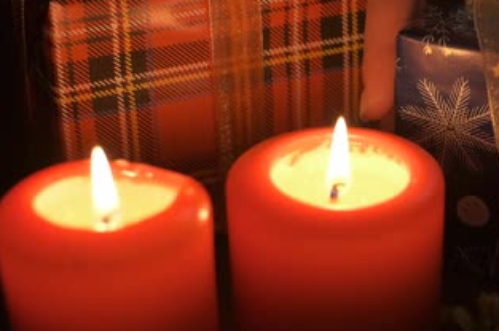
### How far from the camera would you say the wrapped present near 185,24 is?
~63.9 centimeters

